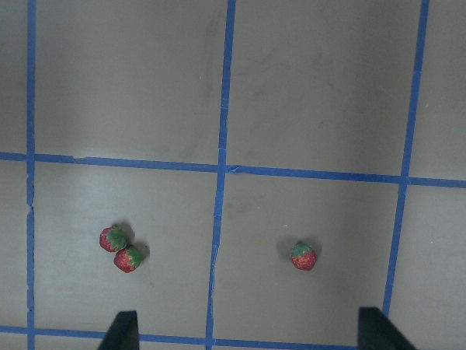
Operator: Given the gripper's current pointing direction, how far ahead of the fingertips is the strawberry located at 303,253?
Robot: ~289 millimeters
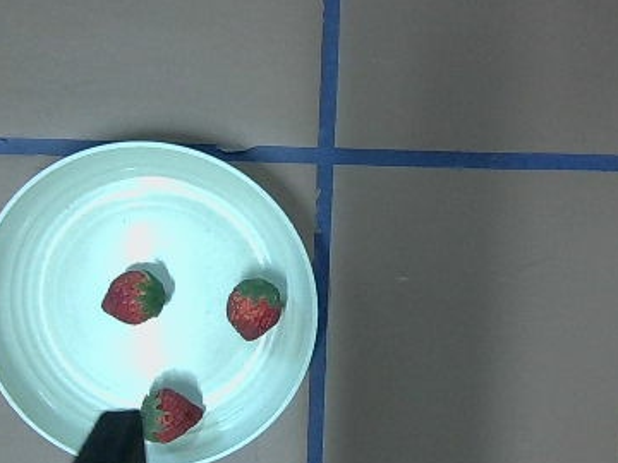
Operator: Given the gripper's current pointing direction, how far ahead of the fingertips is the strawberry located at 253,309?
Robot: ~289 millimeters
